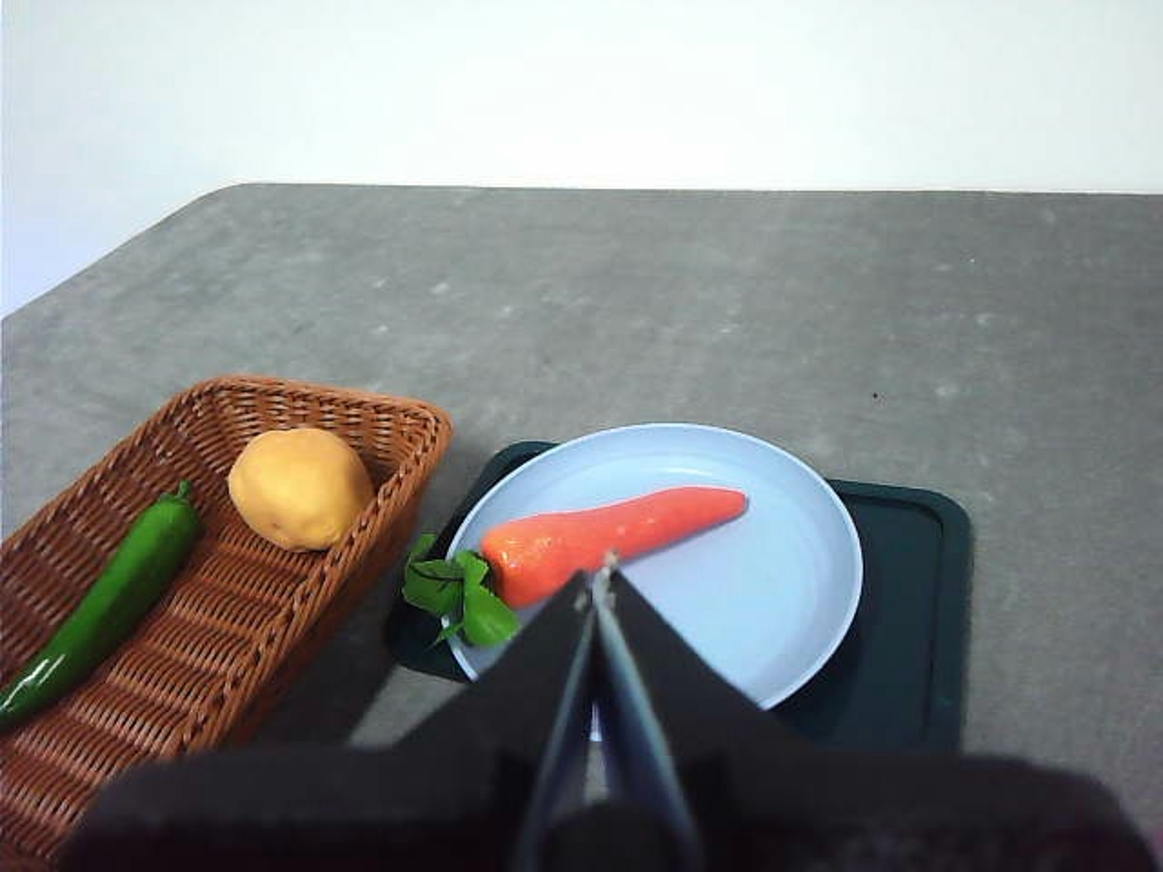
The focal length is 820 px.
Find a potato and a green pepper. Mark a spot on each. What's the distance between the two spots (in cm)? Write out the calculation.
Potato: pixel (300, 484), depth: about 42.2 cm
Green pepper: pixel (100, 609), depth: about 41.3 cm
Offset in the image plane: about 11.5 cm
Depth offset = 42.2 - 41.3 = 0.9 cm
Total distance = sqrt(offset in the image plane^2 + depth offset^2) = sqrt(11.5^2 + 0.9^2) = 11.5 cm
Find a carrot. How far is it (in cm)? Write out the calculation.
Pixel: (591, 538)
Opposite edges: (494, 573), (701, 487)
Apparent size = sqrt((701 - 494)^2 + (573 - 487)^2) = 224 px
Actual size: about 11.7 cm
Depth = focal length * actual size / apparent size = 820 * 11.7 / 224 = 42.8 cm
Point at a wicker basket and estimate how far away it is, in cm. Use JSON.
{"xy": [220, 602], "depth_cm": 44.5}
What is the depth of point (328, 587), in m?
0.357
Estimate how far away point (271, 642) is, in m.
0.338
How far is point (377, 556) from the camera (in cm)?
40.7
